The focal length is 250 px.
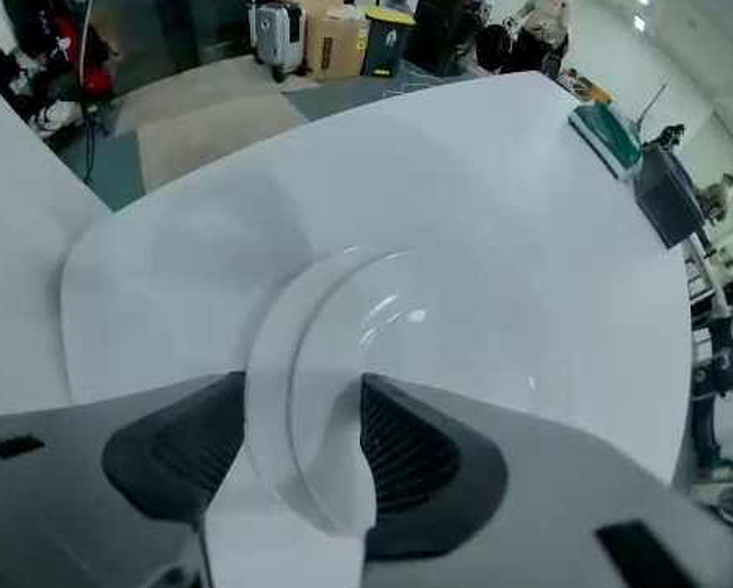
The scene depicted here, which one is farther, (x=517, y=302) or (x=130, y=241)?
(x=517, y=302)

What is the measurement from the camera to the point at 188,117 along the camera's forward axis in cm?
96.6

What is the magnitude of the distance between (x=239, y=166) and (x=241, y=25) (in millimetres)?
2407

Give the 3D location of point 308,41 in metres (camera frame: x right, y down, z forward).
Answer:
(-0.286, -1.684, 1.112)

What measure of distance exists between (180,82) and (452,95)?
2038mm

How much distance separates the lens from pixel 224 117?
1035mm

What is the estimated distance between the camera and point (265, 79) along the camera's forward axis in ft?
4.04

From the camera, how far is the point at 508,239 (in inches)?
7.59

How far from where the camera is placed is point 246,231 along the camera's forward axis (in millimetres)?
134

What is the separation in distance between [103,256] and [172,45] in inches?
91.49

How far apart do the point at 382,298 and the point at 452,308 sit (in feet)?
0.15

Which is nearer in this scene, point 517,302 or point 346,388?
point 346,388

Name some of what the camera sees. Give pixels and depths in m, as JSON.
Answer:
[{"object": "plates", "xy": [346, 320], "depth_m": 0.134}]

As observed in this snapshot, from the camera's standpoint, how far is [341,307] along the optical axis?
0.14 meters

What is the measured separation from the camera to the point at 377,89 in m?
1.50

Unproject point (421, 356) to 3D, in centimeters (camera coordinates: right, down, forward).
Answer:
(3.0, 3.4, 13.9)

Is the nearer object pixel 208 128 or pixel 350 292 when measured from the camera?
pixel 350 292

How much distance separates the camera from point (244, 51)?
50.71 inches
